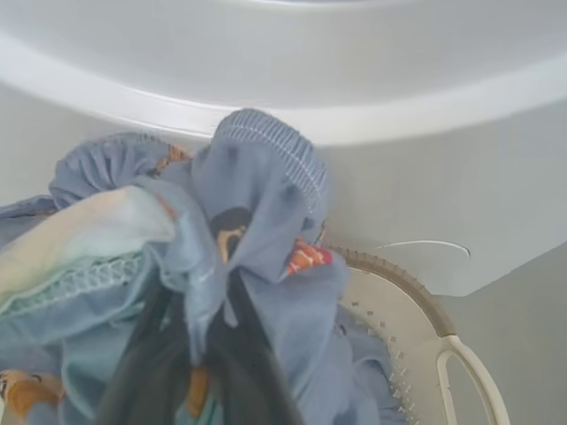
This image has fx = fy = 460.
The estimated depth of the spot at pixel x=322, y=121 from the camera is 23.5 centimeters.
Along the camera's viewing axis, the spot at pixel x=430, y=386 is 32.4 centimeters out.
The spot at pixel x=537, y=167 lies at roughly 27.2 centimeters from the camera.
